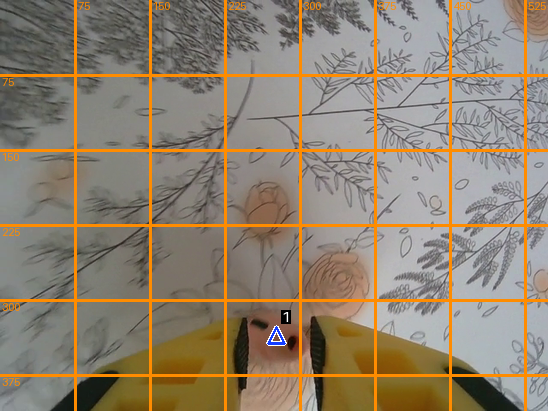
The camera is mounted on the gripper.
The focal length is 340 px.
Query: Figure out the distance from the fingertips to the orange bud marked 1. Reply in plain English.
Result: 2.3 centimetres from the fingertips.
